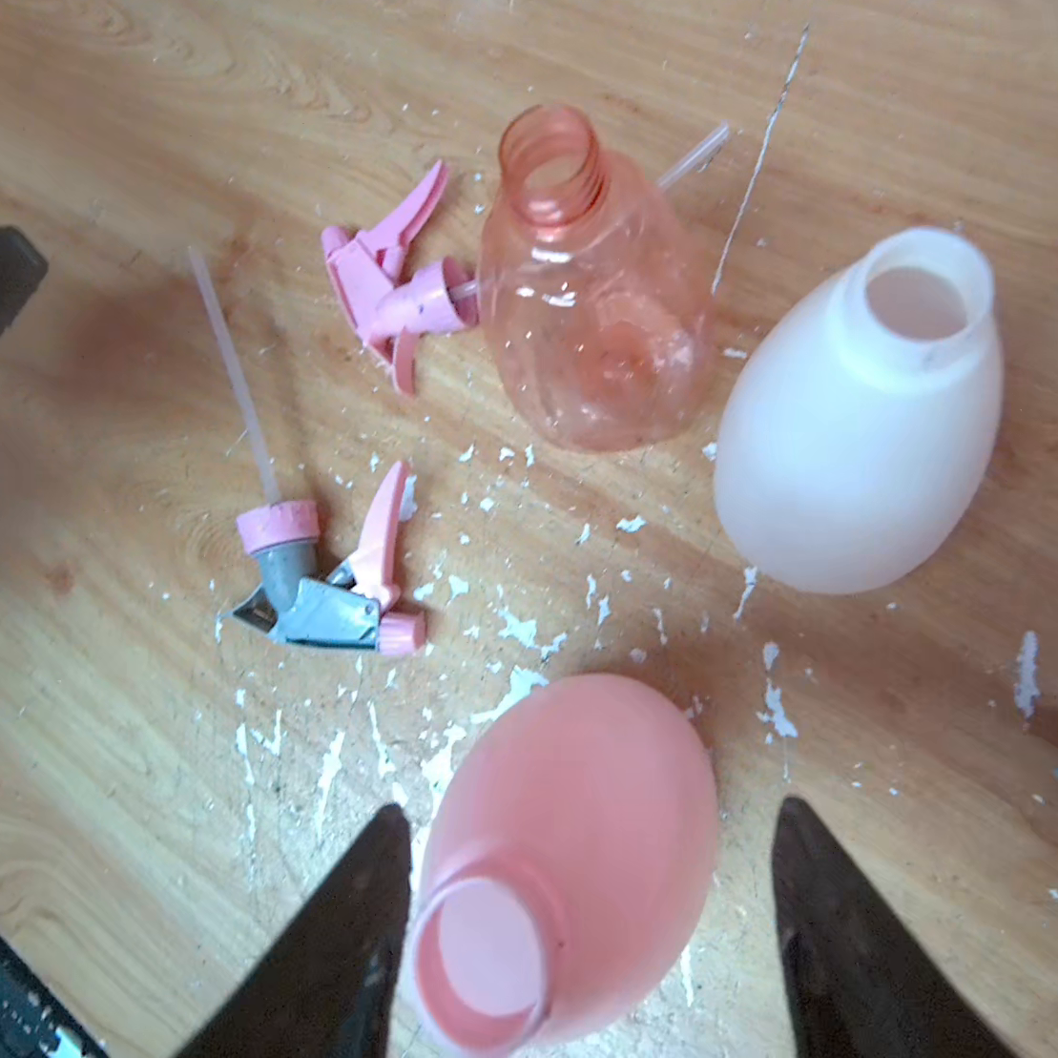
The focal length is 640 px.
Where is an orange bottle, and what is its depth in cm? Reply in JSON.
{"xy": [598, 304], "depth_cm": 19.0}
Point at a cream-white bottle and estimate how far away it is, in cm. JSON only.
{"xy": [865, 404], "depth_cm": 13.7}
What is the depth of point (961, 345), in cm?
12.4
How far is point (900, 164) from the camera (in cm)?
29.5
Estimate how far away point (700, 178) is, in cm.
31.0
